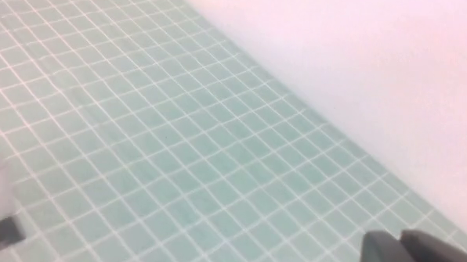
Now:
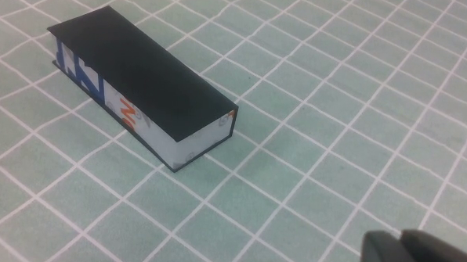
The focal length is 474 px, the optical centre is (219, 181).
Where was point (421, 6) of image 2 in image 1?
out of view
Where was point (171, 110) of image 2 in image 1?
out of view
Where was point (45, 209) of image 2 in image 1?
out of view
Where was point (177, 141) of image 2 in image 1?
out of view
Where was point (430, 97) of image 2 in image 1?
out of view
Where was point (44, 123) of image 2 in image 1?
out of view
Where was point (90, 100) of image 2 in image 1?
out of view
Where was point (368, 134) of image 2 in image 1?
out of view
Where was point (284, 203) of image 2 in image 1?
out of view
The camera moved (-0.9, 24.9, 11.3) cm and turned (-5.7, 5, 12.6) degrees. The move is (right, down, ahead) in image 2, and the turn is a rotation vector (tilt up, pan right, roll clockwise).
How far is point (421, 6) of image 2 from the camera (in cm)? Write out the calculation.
Same point in image 1: out of view, so can't triangulate
Estimated depth ≈ 60.2 cm
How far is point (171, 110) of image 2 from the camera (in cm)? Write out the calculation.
Same point in image 1: out of view, so can't triangulate
Estimated depth ≈ 37.2 cm
